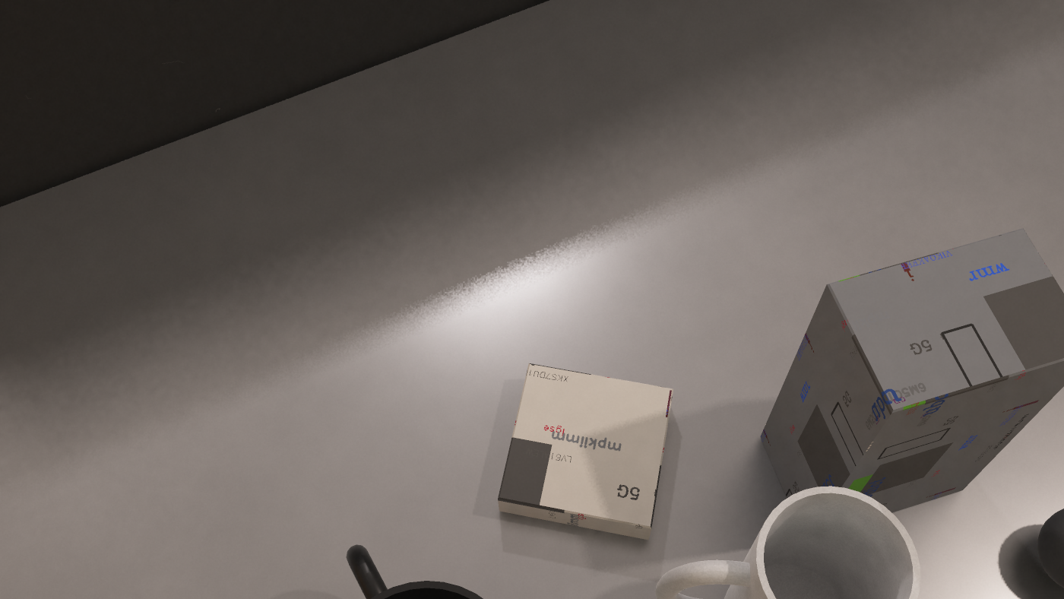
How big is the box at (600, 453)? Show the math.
Real size ~ 7.8 cm
Edges: (511, 437), (661, 464)
Size in pixels = sqrt((661 - 511)**2 + (464 - 437)**2) = 152 px
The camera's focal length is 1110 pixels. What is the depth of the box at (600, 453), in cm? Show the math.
Depth = focal length * real size / size in pixels = 1110 * 7.8 / 152 = 57.0 cm
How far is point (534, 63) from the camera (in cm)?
72.5
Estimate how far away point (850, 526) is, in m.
0.490
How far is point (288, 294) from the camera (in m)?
0.644
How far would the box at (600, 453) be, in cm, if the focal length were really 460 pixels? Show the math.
Depth = focal length * real size / size in pixels = 460 * 7.8 / 152 = 23.6 cm
